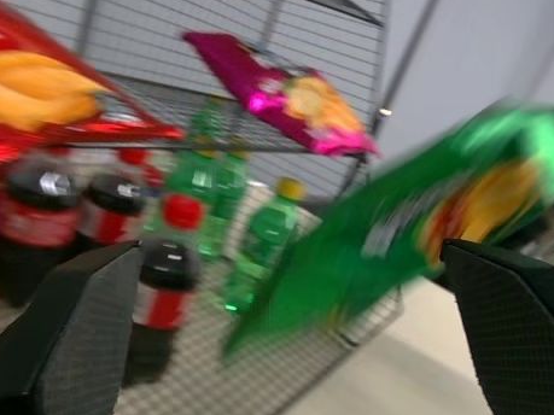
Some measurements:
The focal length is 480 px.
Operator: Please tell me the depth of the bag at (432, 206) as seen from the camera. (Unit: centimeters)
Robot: I'd estimate 15.7 cm.
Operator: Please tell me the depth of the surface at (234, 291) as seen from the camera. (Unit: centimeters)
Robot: I'd estimate 49.6 cm.
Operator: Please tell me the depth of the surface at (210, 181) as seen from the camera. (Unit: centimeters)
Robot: I'd estimate 50.8 cm.
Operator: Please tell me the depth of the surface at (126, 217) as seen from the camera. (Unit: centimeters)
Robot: I'd estimate 40.8 cm.
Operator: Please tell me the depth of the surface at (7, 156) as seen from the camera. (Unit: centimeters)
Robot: I'd estimate 15.1 cm.
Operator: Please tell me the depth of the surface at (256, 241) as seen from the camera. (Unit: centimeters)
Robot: I'd estimate 47.8 cm.
